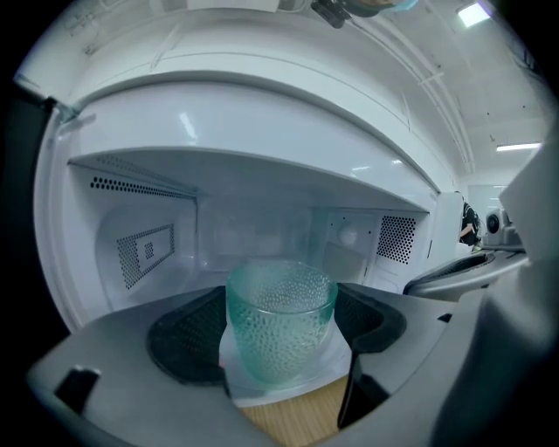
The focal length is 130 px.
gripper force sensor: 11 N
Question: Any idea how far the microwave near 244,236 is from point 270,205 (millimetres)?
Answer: 96 mm.

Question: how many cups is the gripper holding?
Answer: one

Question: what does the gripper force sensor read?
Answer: 11 N

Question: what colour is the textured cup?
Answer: light teal green

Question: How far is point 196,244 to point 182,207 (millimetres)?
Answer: 90 mm.

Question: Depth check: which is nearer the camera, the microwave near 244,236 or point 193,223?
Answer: Point 193,223.

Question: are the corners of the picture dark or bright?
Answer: mostly dark

